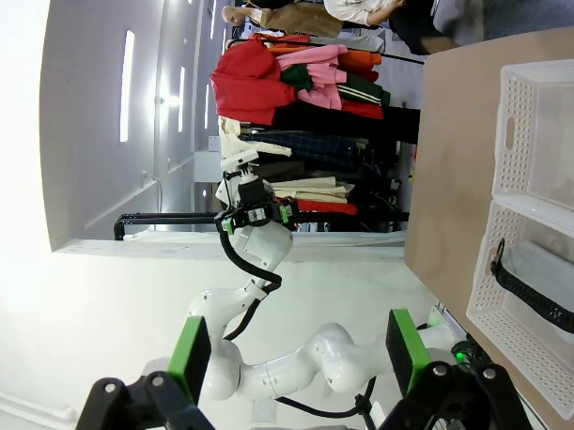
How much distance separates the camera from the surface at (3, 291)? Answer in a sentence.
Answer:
From the lens, the surface at (3, 291) is about 172 cm away.
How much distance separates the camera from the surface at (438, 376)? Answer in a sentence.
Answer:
From the lens, the surface at (438, 376) is about 9 cm away.
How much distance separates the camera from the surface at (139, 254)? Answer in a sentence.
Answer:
From the lens, the surface at (139, 254) is about 179 cm away.
